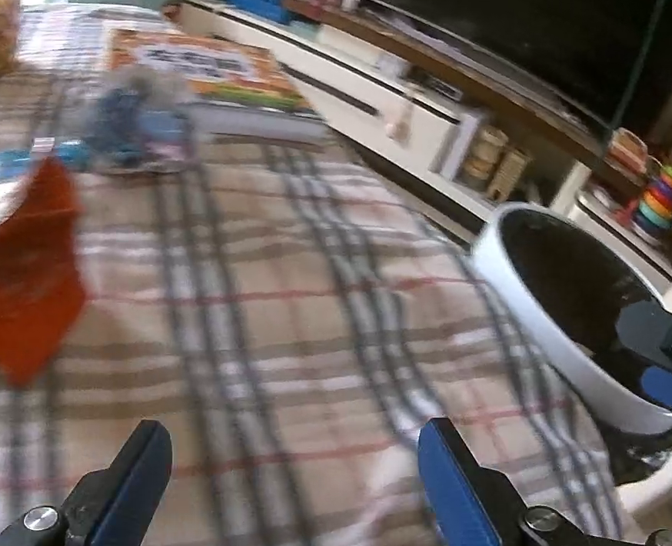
**Question:** Work out how far point 53,369 is from the camera's viewpoint. [cm] Round it. Number only.
**Answer:** 15

**Question:** Work out how far point 647,514 is from the camera's viewpoint. [cm] Round it. Number only.
**Answer:** 63

**Question:** Work out how far point 78,18 is from the camera's viewpoint. [cm] Round it. Number only.
**Answer:** 45

**Question:** Work out how far point 457,30 is from the camera's viewpoint. [cm] Round it. Number only.
**Answer:** 137

**Question:** Work out how far point 207,394 is from the camera's viewpoint. [cm] Round it. Number only.
**Answer:** 16

**Question:** Work out how far point 190,286 is from the camera's viewpoint. [cm] Round it. Number only.
**Answer:** 20

